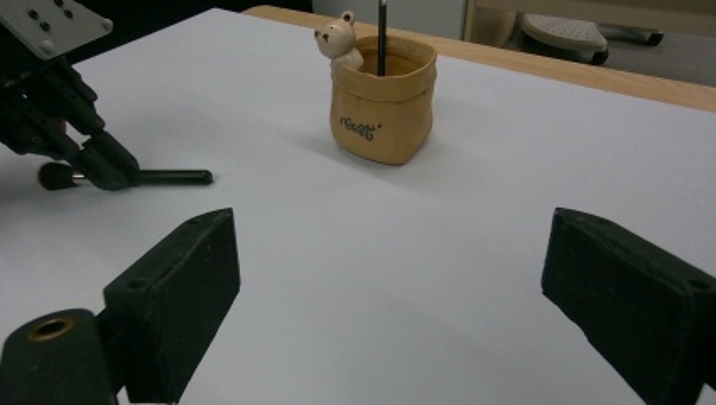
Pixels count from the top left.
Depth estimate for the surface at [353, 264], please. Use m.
0.231 m

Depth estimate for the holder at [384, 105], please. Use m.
0.256 m

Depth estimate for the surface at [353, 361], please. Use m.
0.188 m

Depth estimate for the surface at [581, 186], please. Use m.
0.265 m

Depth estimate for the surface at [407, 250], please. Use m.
0.236 m

